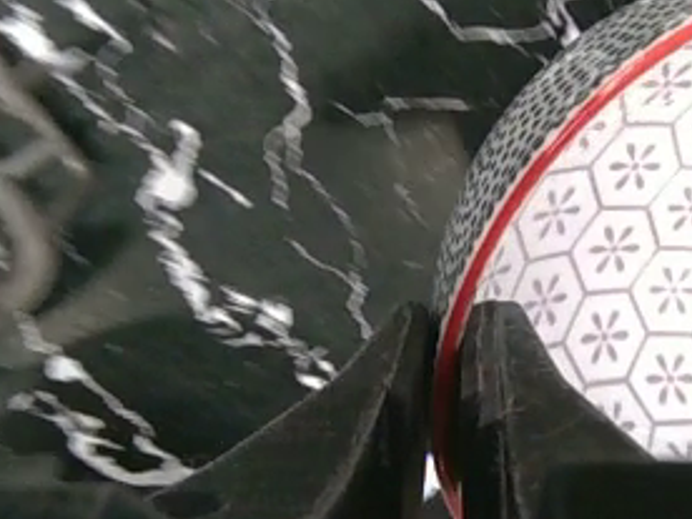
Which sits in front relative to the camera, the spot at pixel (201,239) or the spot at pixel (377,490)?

the spot at pixel (377,490)

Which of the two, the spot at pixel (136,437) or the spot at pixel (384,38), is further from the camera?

the spot at pixel (136,437)

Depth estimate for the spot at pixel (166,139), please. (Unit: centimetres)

~22.5cm

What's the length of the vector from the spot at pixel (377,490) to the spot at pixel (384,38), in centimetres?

~13.4cm

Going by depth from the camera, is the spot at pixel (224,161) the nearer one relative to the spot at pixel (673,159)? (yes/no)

no

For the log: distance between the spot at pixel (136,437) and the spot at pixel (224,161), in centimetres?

~7.9cm

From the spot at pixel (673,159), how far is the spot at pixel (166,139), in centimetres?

~11.1cm

